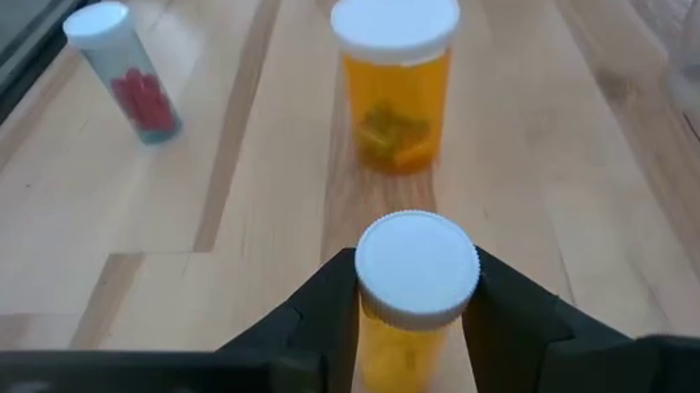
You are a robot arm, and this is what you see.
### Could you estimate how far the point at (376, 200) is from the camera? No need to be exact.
Approximately 18cm.

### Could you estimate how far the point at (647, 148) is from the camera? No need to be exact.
Approximately 19cm.

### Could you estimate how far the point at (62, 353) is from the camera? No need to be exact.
Approximately 4cm.

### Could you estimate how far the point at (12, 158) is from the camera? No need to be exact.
Approximately 22cm.

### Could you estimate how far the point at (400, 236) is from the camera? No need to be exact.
Approximately 9cm.

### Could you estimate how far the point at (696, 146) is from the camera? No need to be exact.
Approximately 18cm.

